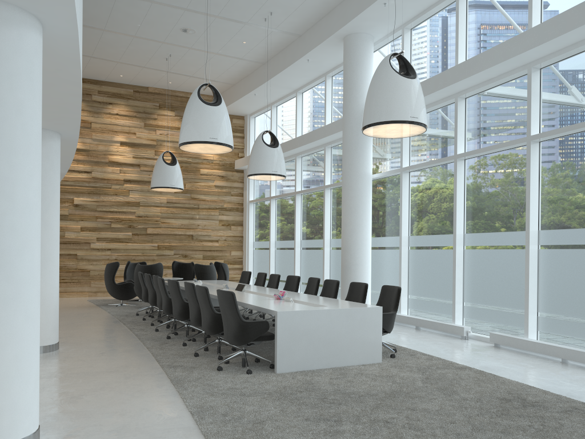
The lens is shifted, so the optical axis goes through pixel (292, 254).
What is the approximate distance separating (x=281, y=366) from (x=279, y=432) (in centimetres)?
197

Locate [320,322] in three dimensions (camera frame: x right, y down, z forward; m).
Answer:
(0.34, 0.83, 6.17)

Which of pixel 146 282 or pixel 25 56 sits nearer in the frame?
pixel 25 56

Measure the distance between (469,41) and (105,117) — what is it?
11.3 meters

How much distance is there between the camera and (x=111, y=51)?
13.4 m

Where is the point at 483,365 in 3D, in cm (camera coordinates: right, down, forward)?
(246, 143, 653)

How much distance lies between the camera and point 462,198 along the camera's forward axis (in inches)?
355

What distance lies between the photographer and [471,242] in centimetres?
886

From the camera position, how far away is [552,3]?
738 cm

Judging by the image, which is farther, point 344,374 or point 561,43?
point 561,43

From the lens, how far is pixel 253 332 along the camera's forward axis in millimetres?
5947

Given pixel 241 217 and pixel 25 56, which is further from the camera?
pixel 241 217

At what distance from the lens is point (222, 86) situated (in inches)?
636

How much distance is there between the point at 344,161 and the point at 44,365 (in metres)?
7.20

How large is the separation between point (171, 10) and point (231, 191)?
279 inches

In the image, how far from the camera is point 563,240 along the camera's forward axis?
7172mm

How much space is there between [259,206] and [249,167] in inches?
238

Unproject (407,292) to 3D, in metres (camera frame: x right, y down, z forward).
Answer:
(2.37, 0.78, 10.48)

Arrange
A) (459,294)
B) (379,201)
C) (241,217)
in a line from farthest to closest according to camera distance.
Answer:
(241,217)
(379,201)
(459,294)

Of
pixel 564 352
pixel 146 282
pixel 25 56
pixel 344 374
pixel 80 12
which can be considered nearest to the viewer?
pixel 25 56

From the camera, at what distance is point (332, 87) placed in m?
13.3

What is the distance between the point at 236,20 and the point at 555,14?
6842mm

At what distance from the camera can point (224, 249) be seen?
17.3 meters
